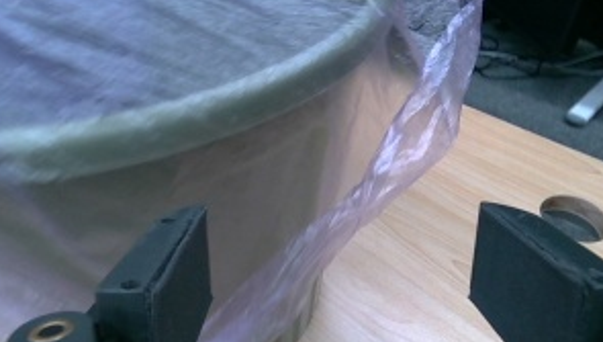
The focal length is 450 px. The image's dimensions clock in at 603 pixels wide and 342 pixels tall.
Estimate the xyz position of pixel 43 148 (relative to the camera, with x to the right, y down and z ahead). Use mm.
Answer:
(-59, -5, 101)

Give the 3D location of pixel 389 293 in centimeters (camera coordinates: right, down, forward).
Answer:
(5.8, 8.2, 29.2)

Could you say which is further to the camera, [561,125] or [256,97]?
[561,125]

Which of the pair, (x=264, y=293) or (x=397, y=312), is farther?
(x=397, y=312)

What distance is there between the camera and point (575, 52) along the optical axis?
5.821ft

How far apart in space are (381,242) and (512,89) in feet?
5.198

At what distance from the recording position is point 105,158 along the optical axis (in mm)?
102

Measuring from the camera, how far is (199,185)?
13.1 centimetres

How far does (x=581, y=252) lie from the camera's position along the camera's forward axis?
74mm

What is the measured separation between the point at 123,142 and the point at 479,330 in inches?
9.83

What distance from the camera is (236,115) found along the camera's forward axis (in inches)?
4.32

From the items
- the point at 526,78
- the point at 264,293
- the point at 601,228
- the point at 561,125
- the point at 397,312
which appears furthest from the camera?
the point at 526,78

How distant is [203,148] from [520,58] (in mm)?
1997

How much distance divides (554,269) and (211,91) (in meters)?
0.082

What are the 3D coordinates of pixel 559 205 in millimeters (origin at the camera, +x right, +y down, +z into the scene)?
(210, 29, 360)

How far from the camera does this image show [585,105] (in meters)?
1.530

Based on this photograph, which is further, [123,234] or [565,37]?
[565,37]

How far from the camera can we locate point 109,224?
0.408ft

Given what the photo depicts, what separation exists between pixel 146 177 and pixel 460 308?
236 mm

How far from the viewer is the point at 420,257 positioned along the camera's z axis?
31.4 cm

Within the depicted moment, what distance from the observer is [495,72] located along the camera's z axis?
5.838 feet

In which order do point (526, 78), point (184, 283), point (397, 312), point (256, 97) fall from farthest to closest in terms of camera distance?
point (526, 78)
point (397, 312)
point (256, 97)
point (184, 283)

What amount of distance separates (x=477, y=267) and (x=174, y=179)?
81 millimetres
